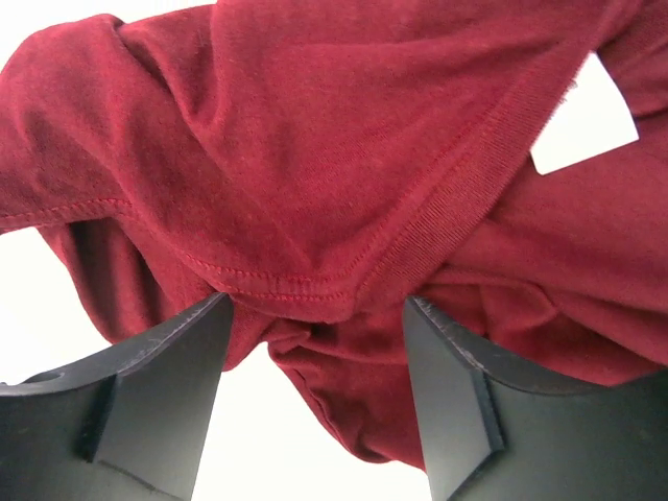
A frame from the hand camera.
Q1. What's the range from the camera to the spot at (400,136)?
a: 1.2in b: 5.2in c: 2.5in d: 10.7in
A1. b

Q2. Estimate depth: the spot at (494,122).
a: 7.2in b: 4.9in
A2. b

Q3. Give the depth of the spot at (319,377) relative to the camera.
a: 7.8in b: 13.7in
A3. a

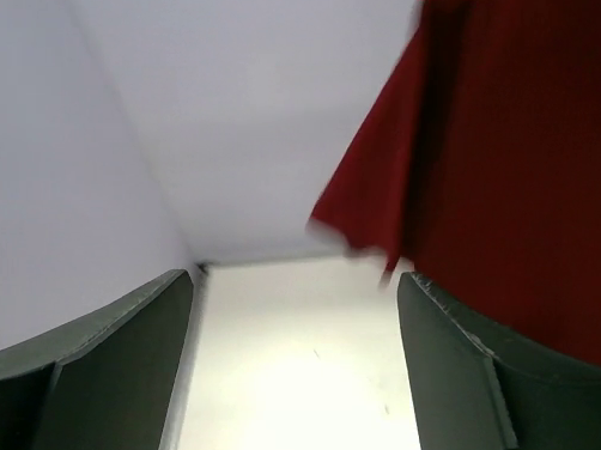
Q4. What's the range from the camera to the spot at (332,430)?
a: 11.3in b: 24.3in
A4. b

Q5. Estimate depth: the spot at (277,303).
a: 31.1in b: 19.8in
A5. a

Q6. Give the depth of the spot at (182,432) relative to the camera.
a: 25.6in b: 45.1in
A6. a

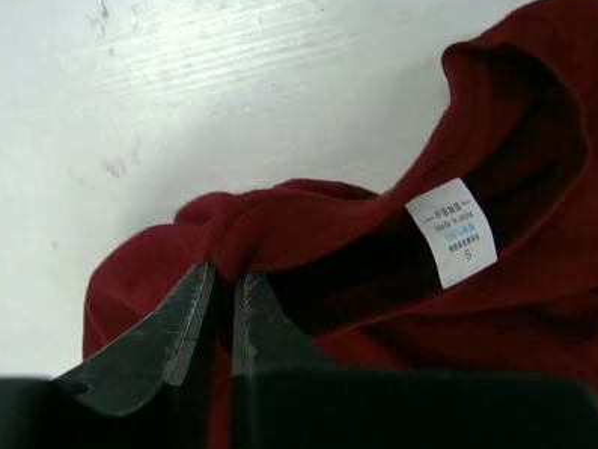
Q7. What's the range from the camera to the spot at (57,85)?
a: 41.9in b: 23.4in c: 74.8in d: 13.1in
A7. d

Q8. Estimate depth: the spot at (9,67).
a: 7.3in b: 13.2in
A8. b

Q9. Give the depth of the spot at (157,24) relative to the camera.
a: 12.7in b: 6.1in
A9. a

